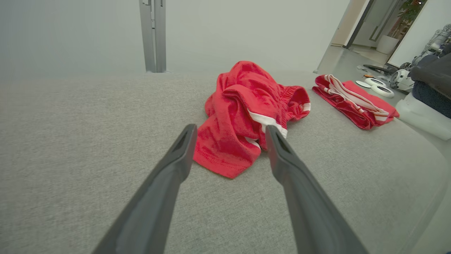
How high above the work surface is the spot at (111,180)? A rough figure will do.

0 cm

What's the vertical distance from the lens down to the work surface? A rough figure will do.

18 cm

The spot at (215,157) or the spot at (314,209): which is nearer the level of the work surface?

The spot at (215,157)

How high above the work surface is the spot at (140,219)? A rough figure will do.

11 cm

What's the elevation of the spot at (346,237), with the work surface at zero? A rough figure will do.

13 cm

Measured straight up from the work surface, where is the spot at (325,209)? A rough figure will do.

13 cm

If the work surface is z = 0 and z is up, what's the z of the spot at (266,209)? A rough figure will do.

0 cm

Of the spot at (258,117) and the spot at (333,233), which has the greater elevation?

The spot at (333,233)

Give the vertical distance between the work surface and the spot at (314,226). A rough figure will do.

13 cm

